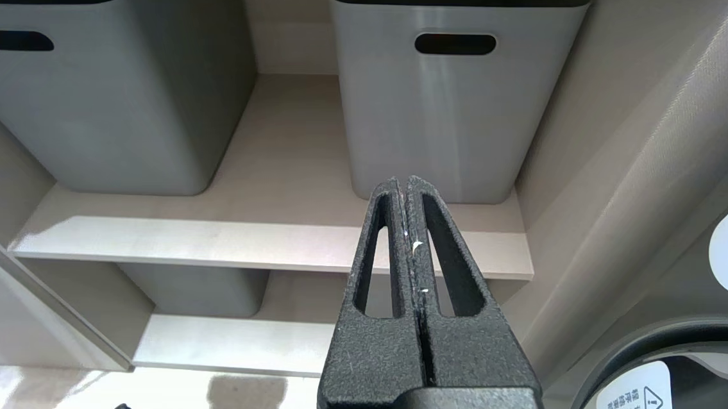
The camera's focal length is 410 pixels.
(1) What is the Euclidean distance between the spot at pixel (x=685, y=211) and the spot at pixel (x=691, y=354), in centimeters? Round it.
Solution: 13 centimeters
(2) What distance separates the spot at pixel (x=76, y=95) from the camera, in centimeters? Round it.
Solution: 48 centimeters
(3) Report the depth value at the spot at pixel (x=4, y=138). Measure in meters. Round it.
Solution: 0.57 meters
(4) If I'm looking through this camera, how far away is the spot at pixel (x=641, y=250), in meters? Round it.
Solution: 0.39 meters
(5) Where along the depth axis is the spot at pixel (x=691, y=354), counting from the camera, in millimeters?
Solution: 262 millimeters
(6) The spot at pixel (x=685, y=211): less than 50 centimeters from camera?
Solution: yes
